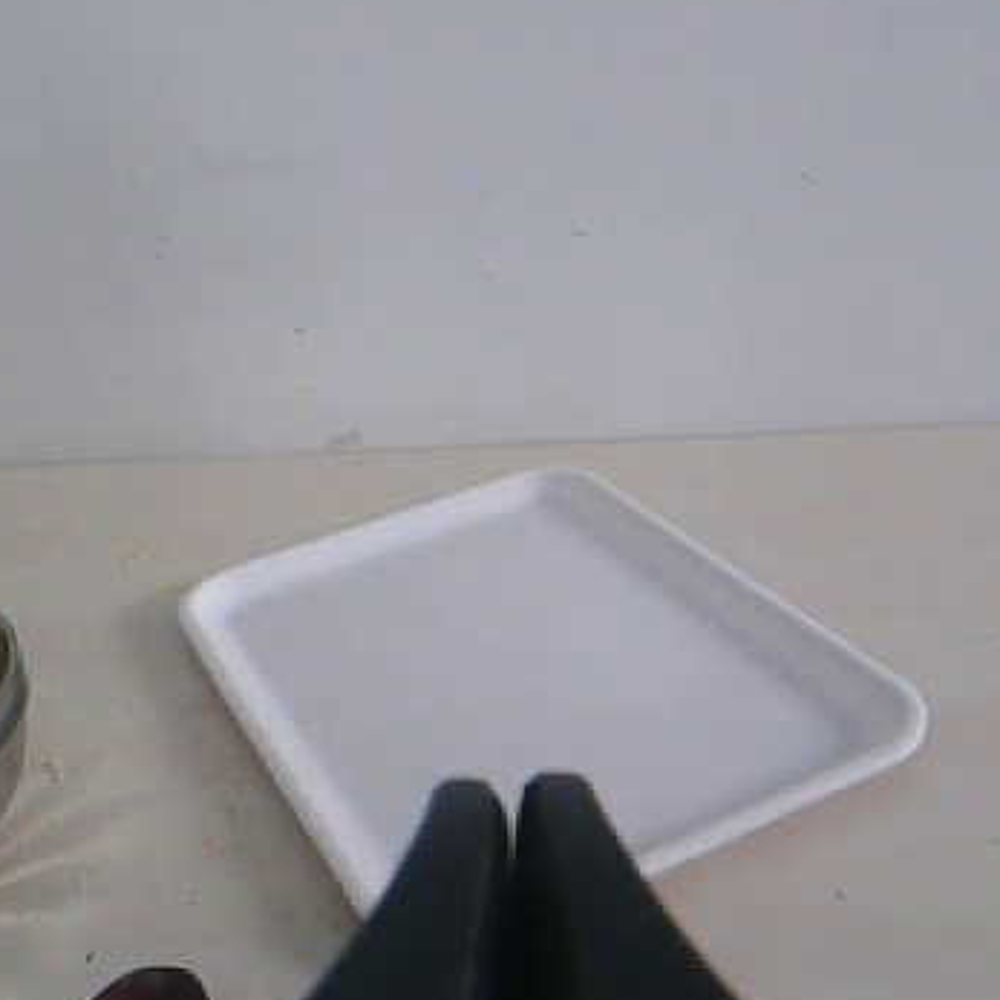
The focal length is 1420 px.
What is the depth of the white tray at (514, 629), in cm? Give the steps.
Physical span ≈ 19.7 cm
Edge pixels: (274, 776), (788, 605)
Span in pixels = sqrt((788 - 274)^2 + (776 - 605)^2) = 542 px
Depth = focal length * physical span / span in pixels = 1420 * 19.7 / 542 = 51.6 cm
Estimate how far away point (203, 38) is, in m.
0.636
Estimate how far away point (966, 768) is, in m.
0.449
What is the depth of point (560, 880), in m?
0.096
